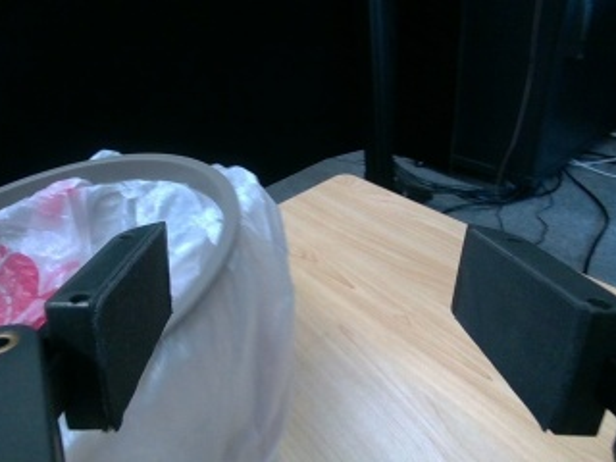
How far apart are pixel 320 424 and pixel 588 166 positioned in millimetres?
1858

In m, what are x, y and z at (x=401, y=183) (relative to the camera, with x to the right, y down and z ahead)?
(0.380, -0.195, 1.766)

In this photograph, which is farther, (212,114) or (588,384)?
(212,114)

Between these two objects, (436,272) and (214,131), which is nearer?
(436,272)

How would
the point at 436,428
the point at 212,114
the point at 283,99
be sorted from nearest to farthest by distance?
1. the point at 436,428
2. the point at 212,114
3. the point at 283,99

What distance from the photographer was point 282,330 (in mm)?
222

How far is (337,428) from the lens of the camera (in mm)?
373

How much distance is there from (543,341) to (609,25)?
5.866 ft

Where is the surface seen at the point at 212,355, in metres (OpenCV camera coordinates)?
(-0.037, 0.049, 0.161)

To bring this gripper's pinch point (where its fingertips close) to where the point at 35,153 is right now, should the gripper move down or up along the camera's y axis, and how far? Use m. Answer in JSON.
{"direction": "up", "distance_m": 0.206}

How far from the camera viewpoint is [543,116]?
1.421 metres

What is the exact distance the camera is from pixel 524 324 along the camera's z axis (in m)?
0.083

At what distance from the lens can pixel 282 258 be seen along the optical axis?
0.724ft

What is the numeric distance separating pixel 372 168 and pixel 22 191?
5.014 ft

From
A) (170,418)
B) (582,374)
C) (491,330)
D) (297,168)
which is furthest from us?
(297,168)

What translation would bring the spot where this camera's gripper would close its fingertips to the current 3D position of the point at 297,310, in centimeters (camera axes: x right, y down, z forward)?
(-1.2, 8.8, 38.3)

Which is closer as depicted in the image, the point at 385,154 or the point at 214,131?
the point at 214,131

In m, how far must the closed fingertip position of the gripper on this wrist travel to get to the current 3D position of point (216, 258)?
0.066

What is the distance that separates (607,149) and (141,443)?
221.6cm

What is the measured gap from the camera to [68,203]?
25.9cm

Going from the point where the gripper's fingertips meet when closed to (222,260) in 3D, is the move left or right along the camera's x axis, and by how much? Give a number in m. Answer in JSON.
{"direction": "left", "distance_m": 0.033}

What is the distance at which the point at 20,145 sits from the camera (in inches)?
38.48

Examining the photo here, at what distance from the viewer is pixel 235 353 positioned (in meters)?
0.178

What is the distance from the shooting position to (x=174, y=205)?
0.840 feet

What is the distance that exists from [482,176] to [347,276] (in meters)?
1.308

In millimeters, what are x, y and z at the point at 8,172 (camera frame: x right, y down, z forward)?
(-754, -149, 985)

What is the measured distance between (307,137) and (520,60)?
72.7cm
